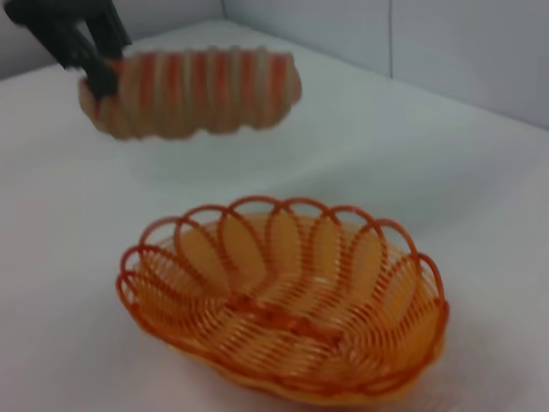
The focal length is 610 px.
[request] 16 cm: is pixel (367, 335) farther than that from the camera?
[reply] Yes
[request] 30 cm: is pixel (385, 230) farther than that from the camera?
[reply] Yes
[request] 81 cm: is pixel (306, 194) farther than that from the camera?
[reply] No
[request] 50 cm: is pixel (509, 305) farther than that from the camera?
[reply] No
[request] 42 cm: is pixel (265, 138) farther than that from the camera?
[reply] Yes
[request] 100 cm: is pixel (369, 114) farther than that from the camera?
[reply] No
